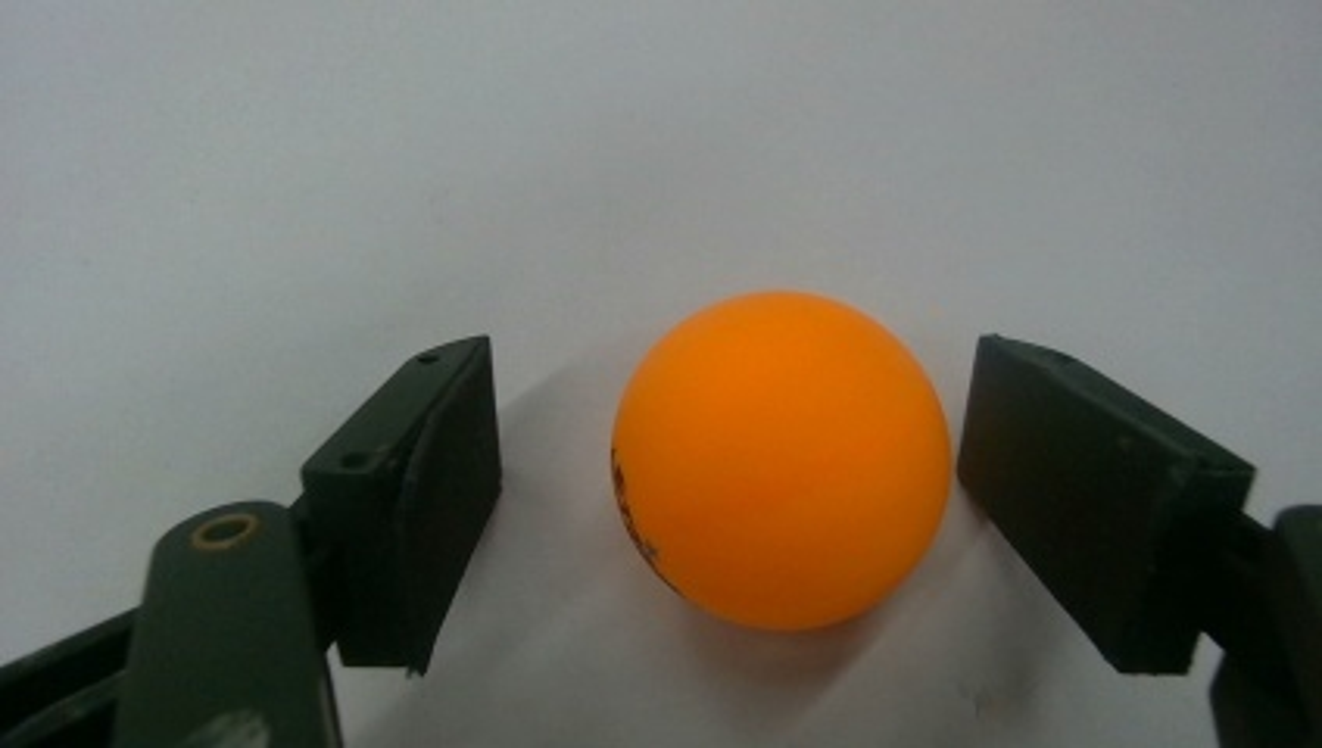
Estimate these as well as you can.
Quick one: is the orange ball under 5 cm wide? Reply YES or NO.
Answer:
YES
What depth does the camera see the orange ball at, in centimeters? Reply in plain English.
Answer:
I'd estimate 6.9 cm.
